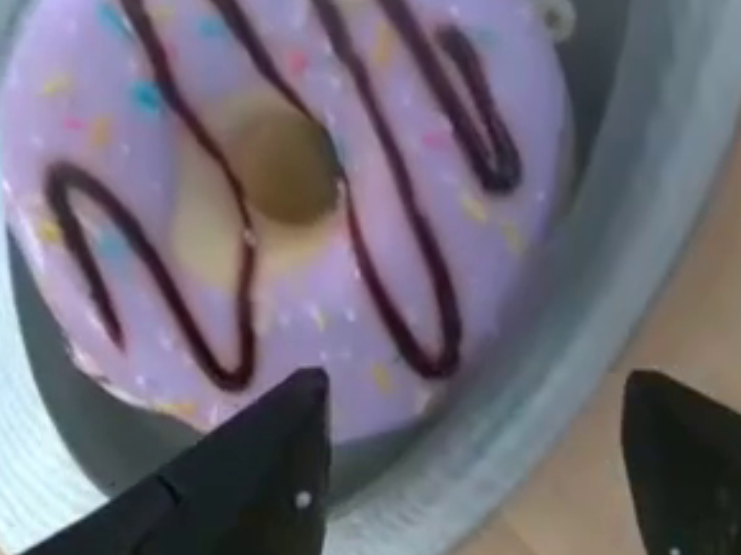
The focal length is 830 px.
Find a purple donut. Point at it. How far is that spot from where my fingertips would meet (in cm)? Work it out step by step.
Where the fingertips would meet: pixel (474, 430), depth ≈ 10.9 cm
Purple donut: pixel (284, 111), depth ≈ 10.9 cm
Ahead = object depth − fingertip depth = 10.9 − 10.9 = 0.0 cm
Right of the fingertips ≈ -2.5 cm
Down from the fingertips ≈ -4.2 cm
Straight-line distance = √(ahead² + right² + down²) = √(0.0² + (-2.5)² + (-4.2)²) = 4.9 cm
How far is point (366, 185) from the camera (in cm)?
10.6
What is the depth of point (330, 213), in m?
0.11
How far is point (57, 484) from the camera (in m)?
0.24
